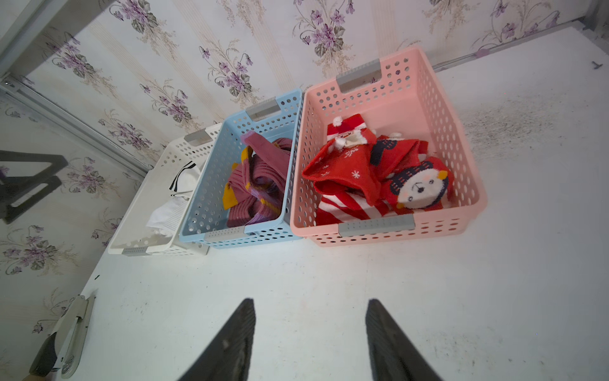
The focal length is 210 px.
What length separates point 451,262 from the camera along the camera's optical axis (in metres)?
0.26

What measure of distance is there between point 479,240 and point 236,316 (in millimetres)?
290

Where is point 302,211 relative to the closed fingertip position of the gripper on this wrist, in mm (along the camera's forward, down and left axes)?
(209, -22, 6)

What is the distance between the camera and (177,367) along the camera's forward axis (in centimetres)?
33.8

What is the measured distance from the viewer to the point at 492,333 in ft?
0.69

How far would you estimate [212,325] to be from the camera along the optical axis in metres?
0.35

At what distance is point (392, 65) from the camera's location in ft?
1.24

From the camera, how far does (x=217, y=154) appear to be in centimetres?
47.4

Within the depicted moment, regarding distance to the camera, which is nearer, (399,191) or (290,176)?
(399,191)

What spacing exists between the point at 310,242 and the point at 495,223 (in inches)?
9.50

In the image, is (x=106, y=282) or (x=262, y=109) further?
(x=106, y=282)

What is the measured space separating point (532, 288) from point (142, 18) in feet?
2.41

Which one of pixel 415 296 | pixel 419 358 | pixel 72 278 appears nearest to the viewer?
pixel 419 358

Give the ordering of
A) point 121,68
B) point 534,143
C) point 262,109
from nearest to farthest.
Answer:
point 534,143
point 262,109
point 121,68

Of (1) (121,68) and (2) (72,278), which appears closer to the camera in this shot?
(1) (121,68)

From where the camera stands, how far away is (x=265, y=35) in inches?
17.50

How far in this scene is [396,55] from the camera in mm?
364

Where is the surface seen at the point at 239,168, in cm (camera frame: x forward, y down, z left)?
(43.5, -4.0, 13.6)

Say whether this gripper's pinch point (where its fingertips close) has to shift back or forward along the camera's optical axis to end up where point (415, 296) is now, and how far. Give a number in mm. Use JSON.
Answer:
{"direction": "forward", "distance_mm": 158}

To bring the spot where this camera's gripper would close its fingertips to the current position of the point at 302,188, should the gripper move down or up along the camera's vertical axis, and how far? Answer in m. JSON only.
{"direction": "up", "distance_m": 0.051}

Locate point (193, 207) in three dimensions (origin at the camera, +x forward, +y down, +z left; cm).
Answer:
(39.5, 3.1, 21.0)

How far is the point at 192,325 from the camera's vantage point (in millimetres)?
363

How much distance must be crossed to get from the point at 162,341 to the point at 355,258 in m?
0.36

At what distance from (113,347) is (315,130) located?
22.11 inches

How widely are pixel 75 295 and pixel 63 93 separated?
0.52 metres

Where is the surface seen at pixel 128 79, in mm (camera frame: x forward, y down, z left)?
(538, -259, 451)

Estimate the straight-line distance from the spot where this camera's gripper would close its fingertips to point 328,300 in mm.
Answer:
219
